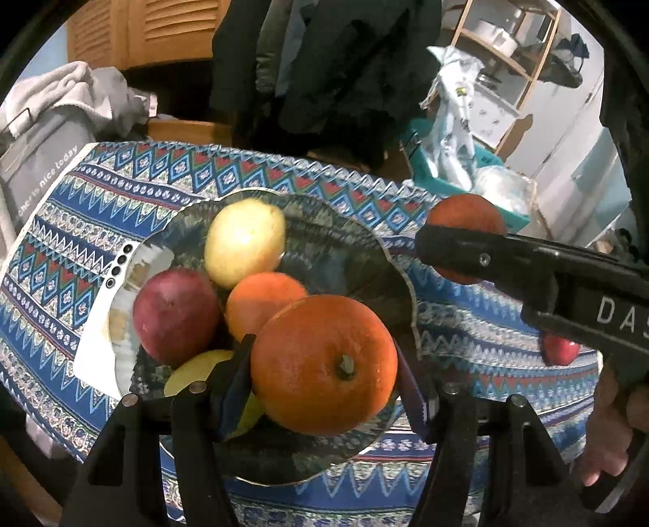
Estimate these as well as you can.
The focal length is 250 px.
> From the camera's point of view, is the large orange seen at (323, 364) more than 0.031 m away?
yes
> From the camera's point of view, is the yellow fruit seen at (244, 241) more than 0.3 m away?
no
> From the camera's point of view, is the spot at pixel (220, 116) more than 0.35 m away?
yes
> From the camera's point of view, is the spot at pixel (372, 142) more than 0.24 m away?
yes
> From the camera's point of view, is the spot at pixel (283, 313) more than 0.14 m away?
no
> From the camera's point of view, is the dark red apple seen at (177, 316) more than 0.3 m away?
no
